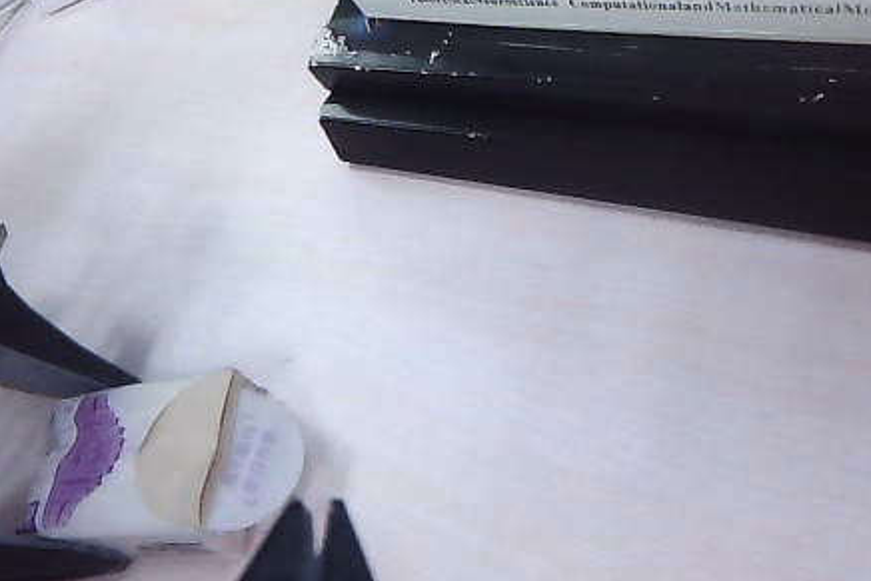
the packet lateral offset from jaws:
7.2 centimeters left.
